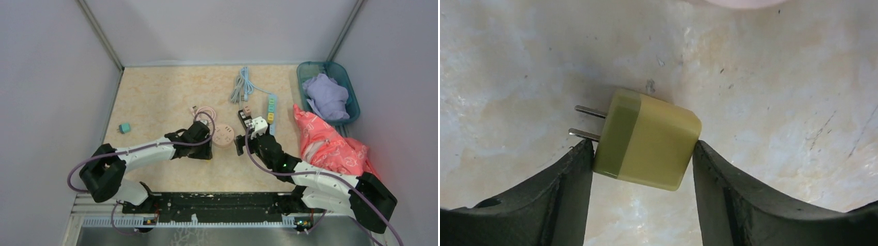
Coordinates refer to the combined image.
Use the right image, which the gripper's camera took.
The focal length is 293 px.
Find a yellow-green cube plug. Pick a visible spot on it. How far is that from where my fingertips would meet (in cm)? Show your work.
Where the fingertips would meet: pixel (643, 148), depth ≈ 14.9 cm
Yellow-green cube plug: pixel (649, 141), depth ≈ 13.9 cm
Ahead = object depth − fingertip depth = 13.9 − 14.9 = -1.0 cm
Right of the fingertips ≈ 0.3 cm
Down from the fingertips ≈ -0.5 cm
Total distance = √(ahead² + right² + down²) = √((-1.0)² + 0.3² + (-0.5)²) = 1.2 cm
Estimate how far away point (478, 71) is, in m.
0.14
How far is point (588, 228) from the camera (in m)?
0.19
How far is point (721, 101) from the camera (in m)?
0.17
